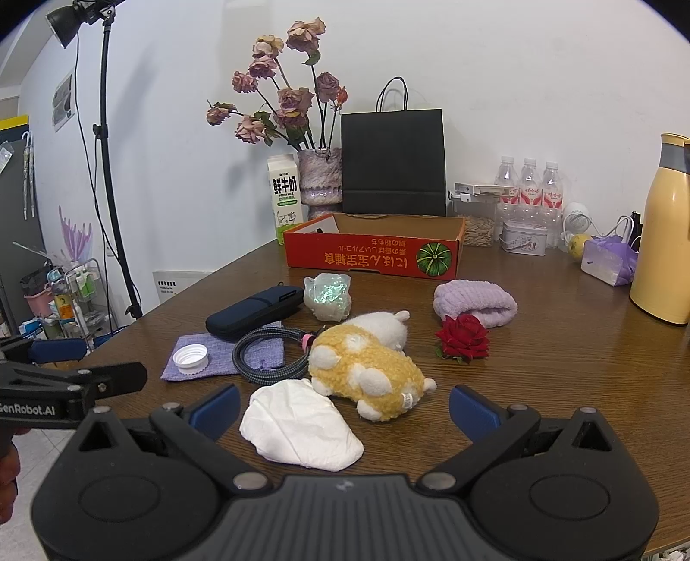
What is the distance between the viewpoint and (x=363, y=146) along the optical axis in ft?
2.284

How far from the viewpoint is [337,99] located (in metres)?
0.558

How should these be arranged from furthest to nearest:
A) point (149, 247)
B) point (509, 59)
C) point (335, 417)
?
1. point (149, 247)
2. point (509, 59)
3. point (335, 417)

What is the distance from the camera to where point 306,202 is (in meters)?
0.783

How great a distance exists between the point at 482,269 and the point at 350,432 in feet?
1.474

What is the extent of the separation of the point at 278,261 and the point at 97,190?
1.359 metres

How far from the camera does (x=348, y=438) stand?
225 mm

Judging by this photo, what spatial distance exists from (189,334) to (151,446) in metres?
0.369

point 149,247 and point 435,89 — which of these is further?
point 149,247

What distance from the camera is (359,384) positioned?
24.1cm

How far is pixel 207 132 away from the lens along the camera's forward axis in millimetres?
908

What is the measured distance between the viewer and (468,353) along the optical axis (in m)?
0.305

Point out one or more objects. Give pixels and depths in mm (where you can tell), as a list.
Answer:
- white crumpled tissue (302,425): 234 mm
- coiled braided cable (263,352)
- purple cloth (224,356): 345 mm
- yellow plush toy (367,367): 240 mm
- lilac towel (475,302): 353 mm
- navy case (255,309): 391 mm

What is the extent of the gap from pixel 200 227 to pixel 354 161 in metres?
0.677

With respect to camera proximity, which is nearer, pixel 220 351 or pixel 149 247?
pixel 220 351

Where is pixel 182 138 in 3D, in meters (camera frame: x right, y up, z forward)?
(-0.606, 0.635, 0.943)

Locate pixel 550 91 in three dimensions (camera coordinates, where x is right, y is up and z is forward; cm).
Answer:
(52.2, 56.3, 55.0)

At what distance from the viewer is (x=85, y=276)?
4.054 ft
